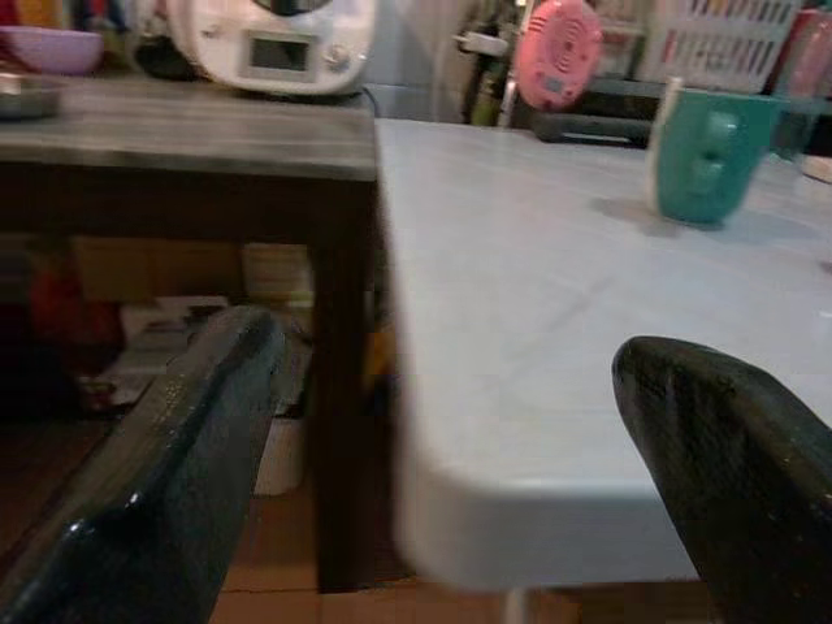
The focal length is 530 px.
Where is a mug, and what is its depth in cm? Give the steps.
Position in the image: (701, 154)
Endpoints: (690, 224), (723, 93)
Size in the image = √((723 − 690)² + (224 − 93)²) = 135 px
Physical size ≈ 9.3 cm
Depth = focal length × physical size / size in the image = 530 × 9.3 / 135 = 36.5 cm
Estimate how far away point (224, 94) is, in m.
0.867
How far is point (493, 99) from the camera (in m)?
0.866
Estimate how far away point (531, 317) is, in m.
0.244
